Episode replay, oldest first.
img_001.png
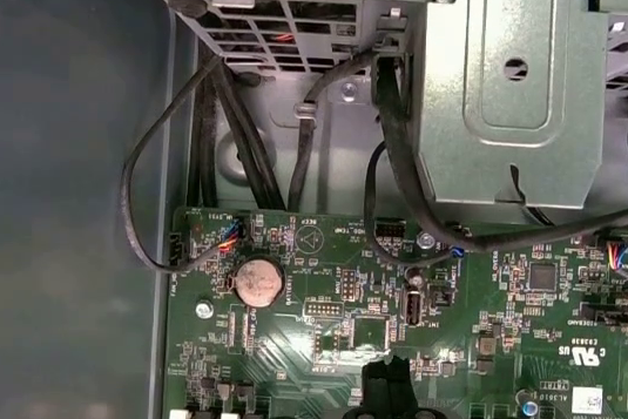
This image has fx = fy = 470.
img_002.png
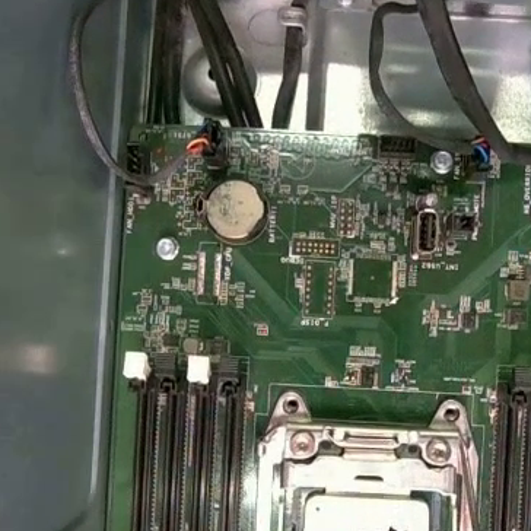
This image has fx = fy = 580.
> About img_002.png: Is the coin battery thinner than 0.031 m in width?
yes
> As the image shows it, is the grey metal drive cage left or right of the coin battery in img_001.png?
right
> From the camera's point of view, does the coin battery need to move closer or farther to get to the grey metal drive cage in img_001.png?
closer
